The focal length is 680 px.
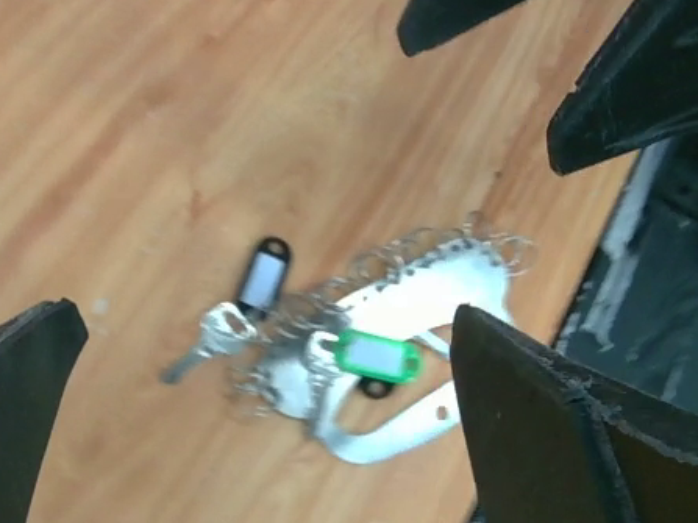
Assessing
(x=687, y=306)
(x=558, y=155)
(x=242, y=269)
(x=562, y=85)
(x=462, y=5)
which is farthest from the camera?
(x=562, y=85)

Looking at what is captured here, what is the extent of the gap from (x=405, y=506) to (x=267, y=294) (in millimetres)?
125

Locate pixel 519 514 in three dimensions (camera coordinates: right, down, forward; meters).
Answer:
(0.027, 0.041, 0.115)

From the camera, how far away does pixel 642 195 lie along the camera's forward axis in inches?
17.22

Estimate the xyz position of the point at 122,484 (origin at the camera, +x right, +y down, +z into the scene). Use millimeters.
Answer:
(-107, 105, 310)

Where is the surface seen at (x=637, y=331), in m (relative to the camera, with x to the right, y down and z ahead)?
(0.160, 0.039, 0.402)

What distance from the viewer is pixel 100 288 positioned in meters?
0.336

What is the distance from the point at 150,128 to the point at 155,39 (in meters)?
0.062

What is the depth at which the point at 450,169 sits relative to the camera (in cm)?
41.1

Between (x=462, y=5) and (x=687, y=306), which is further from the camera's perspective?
(x=687, y=306)

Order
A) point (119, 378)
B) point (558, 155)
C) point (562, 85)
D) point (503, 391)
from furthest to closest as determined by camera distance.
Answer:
point (562, 85)
point (119, 378)
point (558, 155)
point (503, 391)

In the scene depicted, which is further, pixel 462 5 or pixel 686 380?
pixel 686 380

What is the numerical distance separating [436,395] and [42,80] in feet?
0.919

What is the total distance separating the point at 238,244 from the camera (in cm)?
36.3

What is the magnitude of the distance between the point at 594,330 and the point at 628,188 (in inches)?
3.92

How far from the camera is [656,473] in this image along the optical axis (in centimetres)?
7.8

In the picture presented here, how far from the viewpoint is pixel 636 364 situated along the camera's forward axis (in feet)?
1.294

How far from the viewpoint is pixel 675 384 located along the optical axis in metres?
0.394

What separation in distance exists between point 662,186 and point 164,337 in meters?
0.310

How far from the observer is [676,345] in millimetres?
403

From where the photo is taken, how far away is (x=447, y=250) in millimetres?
385

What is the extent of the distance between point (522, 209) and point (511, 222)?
12 mm

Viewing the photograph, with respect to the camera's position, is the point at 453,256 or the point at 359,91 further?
the point at 359,91
